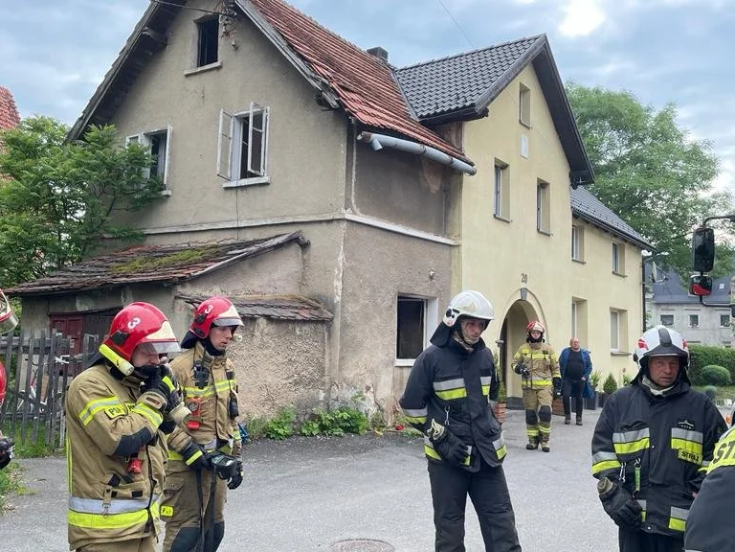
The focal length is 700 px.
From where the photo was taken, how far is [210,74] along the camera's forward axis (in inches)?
541

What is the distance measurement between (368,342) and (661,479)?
29.4 feet

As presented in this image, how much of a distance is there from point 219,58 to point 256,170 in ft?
7.88

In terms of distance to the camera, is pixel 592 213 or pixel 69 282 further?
pixel 592 213

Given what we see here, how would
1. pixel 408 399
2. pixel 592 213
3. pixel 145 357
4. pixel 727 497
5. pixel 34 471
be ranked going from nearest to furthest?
pixel 727 497, pixel 145 357, pixel 408 399, pixel 34 471, pixel 592 213

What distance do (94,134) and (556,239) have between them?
11491 mm

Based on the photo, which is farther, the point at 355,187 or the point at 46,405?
the point at 355,187

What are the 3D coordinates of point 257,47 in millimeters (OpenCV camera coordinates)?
(-2069, -4306, 13184)

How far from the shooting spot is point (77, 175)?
509 inches

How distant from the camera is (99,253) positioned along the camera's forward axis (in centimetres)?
1438

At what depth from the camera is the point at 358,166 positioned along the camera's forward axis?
12.3 meters

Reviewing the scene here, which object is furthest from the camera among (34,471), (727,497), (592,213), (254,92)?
(592,213)

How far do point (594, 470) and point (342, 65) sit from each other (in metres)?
11.8

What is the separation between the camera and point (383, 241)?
42.0 ft

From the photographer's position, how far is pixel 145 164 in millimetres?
13756

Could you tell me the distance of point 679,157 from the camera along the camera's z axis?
115ft

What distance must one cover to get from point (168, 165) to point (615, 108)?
2891cm

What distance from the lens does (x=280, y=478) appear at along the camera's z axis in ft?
27.4

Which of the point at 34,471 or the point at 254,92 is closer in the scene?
the point at 34,471

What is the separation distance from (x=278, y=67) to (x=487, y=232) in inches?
224

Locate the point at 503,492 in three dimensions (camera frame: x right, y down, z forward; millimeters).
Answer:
(864, 1370, 4510)

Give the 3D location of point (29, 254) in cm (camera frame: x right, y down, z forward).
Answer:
(-643, -41, 1309)

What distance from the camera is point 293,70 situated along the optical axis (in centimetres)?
1271
